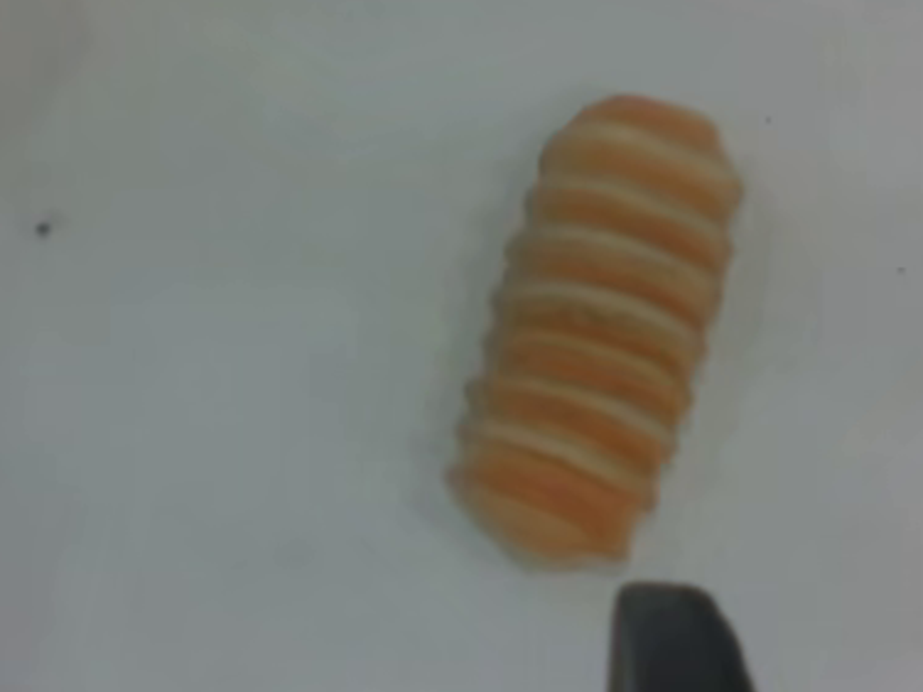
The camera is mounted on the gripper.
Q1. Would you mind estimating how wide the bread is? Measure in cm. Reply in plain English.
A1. That'd be about 6.2 centimetres.

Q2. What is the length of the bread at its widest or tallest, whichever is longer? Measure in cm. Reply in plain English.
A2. 14.6 centimetres, roughly.

